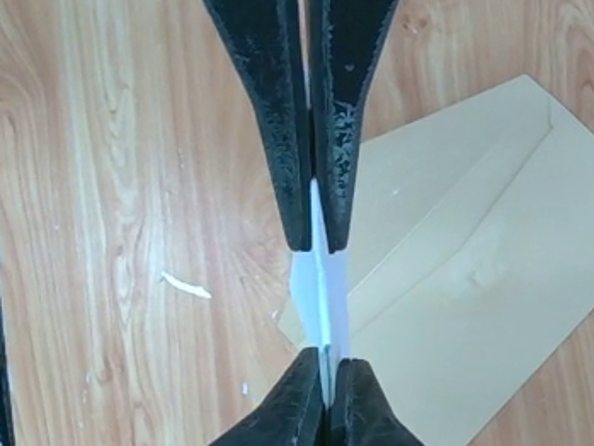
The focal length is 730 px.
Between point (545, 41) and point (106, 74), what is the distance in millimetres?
276

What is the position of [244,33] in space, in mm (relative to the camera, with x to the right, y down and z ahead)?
(-8, -29, 115)

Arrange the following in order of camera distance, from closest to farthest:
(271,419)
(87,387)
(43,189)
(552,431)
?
(271,419), (552,431), (87,387), (43,189)

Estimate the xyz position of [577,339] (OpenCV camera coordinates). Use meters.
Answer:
(0.167, 0.069, 0.416)

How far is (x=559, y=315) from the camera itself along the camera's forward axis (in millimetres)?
419

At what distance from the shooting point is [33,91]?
478 millimetres

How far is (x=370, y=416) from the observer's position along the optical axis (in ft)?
0.343

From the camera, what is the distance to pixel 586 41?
1.494ft

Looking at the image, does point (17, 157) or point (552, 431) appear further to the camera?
point (17, 157)

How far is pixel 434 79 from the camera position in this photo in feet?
1.503

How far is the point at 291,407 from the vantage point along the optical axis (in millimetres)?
110

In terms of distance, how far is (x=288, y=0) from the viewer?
0.369 feet

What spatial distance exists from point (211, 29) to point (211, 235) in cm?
13.2

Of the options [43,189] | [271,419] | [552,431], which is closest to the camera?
[271,419]

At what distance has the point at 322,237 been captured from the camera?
0.147m

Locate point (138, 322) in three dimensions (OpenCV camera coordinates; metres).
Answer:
(-0.093, 0.060, 0.440)

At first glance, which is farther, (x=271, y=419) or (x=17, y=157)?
(x=17, y=157)

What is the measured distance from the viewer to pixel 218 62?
1.547ft

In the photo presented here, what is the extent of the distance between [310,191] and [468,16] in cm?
36.5

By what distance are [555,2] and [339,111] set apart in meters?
0.391

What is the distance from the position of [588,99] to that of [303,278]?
0.685 ft

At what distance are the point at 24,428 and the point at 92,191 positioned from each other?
146mm

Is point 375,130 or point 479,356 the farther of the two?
point 375,130
